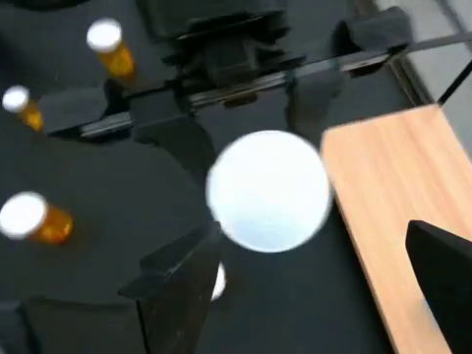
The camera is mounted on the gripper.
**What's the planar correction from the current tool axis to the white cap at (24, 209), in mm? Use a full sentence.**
To center the white cap at (24, 209) on the tool axis, the gripper moves 296 mm left and 98 mm down.

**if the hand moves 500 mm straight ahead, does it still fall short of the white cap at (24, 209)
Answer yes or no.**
no

